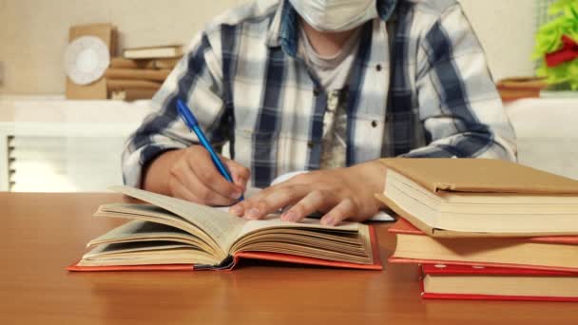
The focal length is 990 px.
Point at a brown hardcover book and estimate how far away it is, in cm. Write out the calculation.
Location: (137, 74)
Edge pixels: (105, 73), (168, 74)
Apparent size = √((168 − 105)² + (74 − 73)²) = 63 px
Actual size ≈ 13.8 cm
Depth = focal length × actual size / apparent size = 990 × 13.8 / 63 = 216.9 cm
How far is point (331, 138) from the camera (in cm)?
137.1
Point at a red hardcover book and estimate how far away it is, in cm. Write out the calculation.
Location: (219, 240)
Edge pixels: (90, 240), (378, 249)
Apparent size = √((378 − 90)² + (249 − 240)²) = 288 px
Actual size ≈ 23.4 cm
Depth = focal length × actual size / apparent size = 990 × 23.4 / 288 = 80.4 cm
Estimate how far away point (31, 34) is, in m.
2.39
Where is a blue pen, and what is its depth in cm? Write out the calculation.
Location: (202, 139)
Edge pixels: (177, 99), (241, 200)
Apparent size = √((241 − 177)² + (200 − 99)²) = 120 px
Actual size ≈ 13.7 cm
Depth = focal length × actual size / apparent size = 990 × 13.7 / 120 = 113.0 cm
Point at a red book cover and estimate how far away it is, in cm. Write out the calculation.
Location: (246, 255)
Edge pixels: (67, 269), (380, 258)
Apparent size = √((380 − 67)² + (269 − 258)²) = 313 px
Actual size ≈ 25.5 cm
Depth = focal length × actual size / apparent size = 990 × 25.5 / 313 = 80.7 cm
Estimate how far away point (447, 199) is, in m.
0.72
